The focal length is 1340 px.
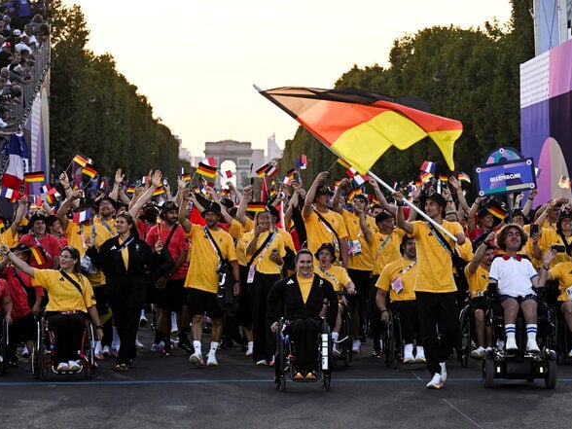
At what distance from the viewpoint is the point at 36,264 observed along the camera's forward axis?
14769mm

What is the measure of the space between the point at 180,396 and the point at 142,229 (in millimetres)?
6250

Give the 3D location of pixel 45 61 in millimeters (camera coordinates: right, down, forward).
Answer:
(-6851, -4346, 38129)

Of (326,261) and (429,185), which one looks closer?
(326,261)

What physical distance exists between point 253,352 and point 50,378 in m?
2.55

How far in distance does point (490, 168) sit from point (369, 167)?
4442 millimetres

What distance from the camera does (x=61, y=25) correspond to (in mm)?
61819

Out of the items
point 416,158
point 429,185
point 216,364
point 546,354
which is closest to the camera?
point 546,354

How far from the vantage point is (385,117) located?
13.5 metres

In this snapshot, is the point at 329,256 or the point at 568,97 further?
the point at 568,97

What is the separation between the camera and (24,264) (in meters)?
13.4

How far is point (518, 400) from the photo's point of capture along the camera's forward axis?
37.6 ft

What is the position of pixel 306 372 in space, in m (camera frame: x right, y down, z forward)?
(0.19, 1.44, 12.24)

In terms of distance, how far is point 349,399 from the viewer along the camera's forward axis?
11.6 metres

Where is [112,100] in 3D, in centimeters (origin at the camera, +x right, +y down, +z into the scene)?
(-1013, -664, 7816)

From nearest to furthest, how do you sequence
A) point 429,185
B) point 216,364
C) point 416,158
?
point 216,364 → point 429,185 → point 416,158

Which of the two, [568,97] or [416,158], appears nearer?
[568,97]

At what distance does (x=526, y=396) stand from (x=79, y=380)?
14.3 ft

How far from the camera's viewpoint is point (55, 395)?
39.2ft

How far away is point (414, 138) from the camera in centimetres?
1332

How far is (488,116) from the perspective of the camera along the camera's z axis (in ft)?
176

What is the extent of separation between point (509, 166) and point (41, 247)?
6000mm

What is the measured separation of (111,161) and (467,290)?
56960 millimetres
